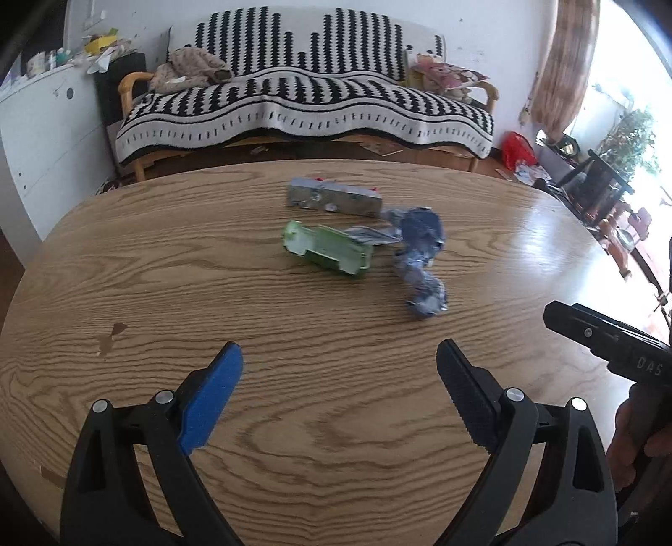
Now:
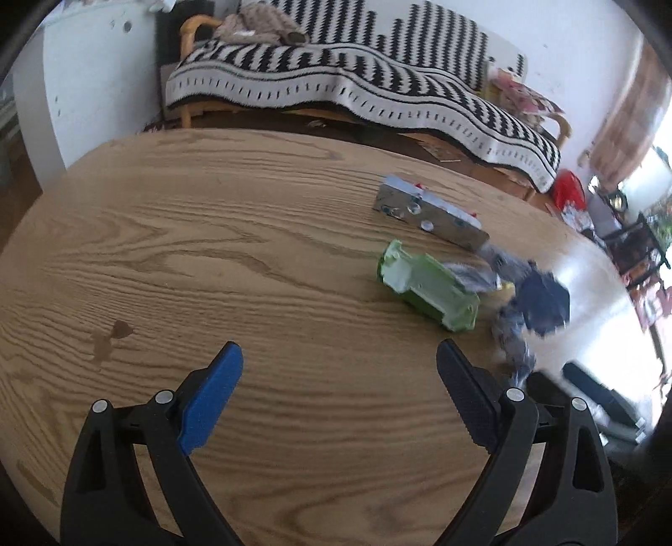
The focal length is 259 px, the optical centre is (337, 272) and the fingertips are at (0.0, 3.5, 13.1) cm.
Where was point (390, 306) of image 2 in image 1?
[303, 269]
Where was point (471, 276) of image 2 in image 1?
[370, 234]
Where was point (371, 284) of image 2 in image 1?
[286, 257]
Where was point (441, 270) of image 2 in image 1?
[337, 234]
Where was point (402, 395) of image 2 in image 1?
[318, 330]
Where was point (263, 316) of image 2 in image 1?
[211, 294]
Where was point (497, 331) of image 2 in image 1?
[397, 268]
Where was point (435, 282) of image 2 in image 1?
[336, 245]
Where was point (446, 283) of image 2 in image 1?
[344, 242]
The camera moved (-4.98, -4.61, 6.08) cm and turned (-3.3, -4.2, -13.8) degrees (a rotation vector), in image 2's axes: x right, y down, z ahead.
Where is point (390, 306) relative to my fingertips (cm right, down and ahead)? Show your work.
Match in image 1: (303, 269)
Lens distortion: small
Without the rotation = (303, 269) rotated by (3.3, 4.2, 13.8) degrees = (325, 249)
Shift in x = 325 - 390 = -65 px
Pixels from centre = 325 - 337 = -12 px
Depth = (focal length * move right - pixels from centre * move ahead) / shift = (259 * (-4.98) - (-12) * 6.08) / (-65) = (-1289.82 - (-72.96)) / (-65) = -1216.86 / (-65) = 18.7 cm
Right of the camera = (x - centre x) * depth / focal length = (390 - 337) * 18.7 / 259 = 3.8 cm
Down from the camera = (y - centre y) * depth / focal length = (306 - 272) * 18.7 / 259 = 2.5 cm
From the fingertips = (right, down, depth) - fingertips = (3.8, 2.5, 18.7) - (0.0, 3.5, 13.1) = (3.8, -1.0, 5.6) cm
Between the fingers? no
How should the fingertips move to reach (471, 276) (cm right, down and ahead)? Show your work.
Match in image 1: (370, 234)
Lens distortion: too large to triangulate
Depth ≈ 19.5 cm
Right of the camera ≈ 11.2 cm
Down from the camera ≈ 0.3 cm
From the fingertips = (right, down, depth) - fingertips = (11.2, 0.3, 19.5) - (0.0, 3.5, 13.1) = (11.2, -3.2, 6.4) cm
Between the fingers? no
